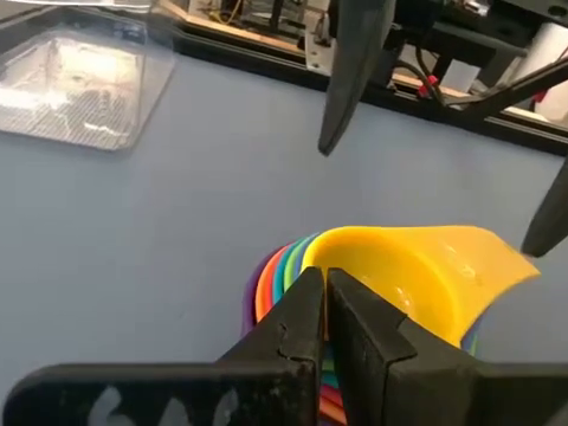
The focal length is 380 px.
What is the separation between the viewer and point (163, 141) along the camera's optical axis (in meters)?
0.292

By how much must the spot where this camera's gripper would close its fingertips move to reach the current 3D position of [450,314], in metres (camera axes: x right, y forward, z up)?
(0.041, 0.010, -0.012)

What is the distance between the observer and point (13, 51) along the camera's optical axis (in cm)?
33.3

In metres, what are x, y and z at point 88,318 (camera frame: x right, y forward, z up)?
(-0.086, 0.168, -0.046)

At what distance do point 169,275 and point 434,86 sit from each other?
1.380ft

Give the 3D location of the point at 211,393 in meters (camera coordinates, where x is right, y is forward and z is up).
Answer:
(-0.007, 0.035, -0.017)

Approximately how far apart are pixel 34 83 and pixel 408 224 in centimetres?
31.1

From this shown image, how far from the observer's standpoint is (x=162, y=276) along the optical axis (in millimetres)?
196

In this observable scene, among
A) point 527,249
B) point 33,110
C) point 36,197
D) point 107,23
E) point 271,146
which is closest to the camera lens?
point 527,249

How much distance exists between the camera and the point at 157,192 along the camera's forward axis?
0.804 ft

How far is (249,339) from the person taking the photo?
65mm

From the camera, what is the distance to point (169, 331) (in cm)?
17.3

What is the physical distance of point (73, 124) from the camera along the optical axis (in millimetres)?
272

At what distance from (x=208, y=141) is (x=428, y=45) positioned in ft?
2.227

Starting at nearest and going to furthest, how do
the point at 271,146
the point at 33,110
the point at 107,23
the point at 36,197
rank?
the point at 36,197 → the point at 33,110 → the point at 271,146 → the point at 107,23

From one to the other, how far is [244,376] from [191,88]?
380mm

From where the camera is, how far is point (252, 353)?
61 millimetres

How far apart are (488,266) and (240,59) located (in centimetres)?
38.6

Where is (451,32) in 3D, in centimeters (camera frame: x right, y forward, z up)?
(34.2, 77.6, 36.9)

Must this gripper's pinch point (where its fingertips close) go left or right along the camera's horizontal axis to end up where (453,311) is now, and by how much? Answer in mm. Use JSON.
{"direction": "right", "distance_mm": 42}

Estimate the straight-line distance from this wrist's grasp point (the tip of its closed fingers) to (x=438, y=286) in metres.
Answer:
0.043

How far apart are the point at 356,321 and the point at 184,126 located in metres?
0.278

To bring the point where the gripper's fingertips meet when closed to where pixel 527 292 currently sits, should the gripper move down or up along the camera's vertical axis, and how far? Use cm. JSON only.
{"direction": "down", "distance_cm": 3.6}

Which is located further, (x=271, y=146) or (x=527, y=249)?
(x=271, y=146)

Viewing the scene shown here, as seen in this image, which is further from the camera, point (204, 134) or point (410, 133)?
point (410, 133)

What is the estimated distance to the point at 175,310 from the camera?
7.18 inches
